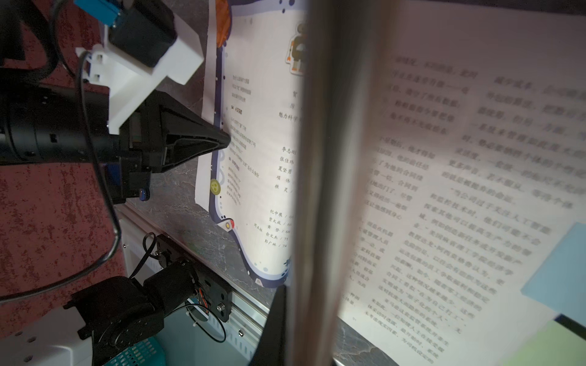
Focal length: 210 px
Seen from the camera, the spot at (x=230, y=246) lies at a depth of 30cm.
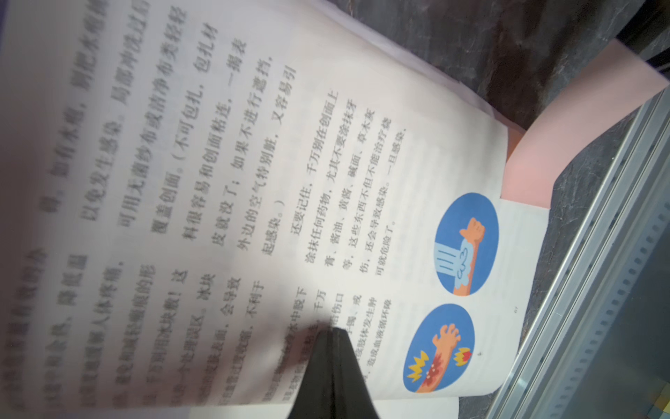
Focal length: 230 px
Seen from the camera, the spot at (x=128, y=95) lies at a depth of 7cm.
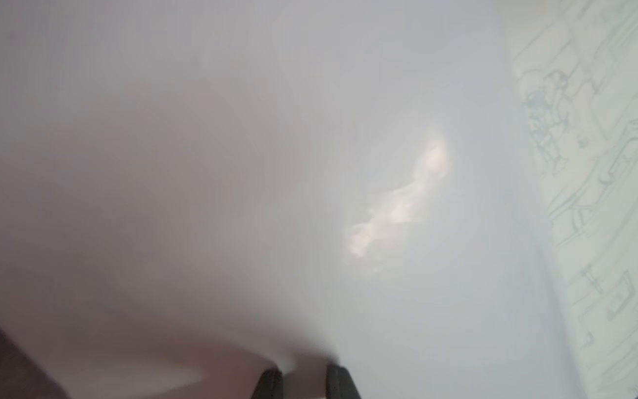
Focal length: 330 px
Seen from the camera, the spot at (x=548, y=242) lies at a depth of 14cm.
